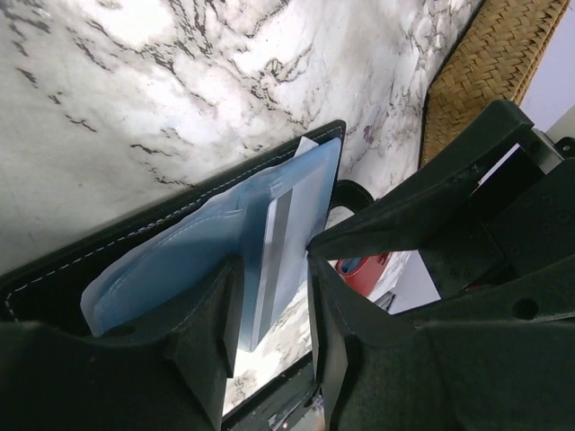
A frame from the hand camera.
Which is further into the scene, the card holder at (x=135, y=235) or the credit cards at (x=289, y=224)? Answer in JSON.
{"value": "credit cards"}

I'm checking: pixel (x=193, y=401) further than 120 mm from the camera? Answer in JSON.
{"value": false}

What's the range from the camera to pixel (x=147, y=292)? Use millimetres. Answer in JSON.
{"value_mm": 98}

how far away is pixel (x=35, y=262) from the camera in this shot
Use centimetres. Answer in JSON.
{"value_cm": 8.1}

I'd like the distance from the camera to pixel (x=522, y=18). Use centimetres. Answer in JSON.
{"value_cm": 28.9}

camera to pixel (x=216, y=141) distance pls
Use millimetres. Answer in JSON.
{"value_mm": 114}

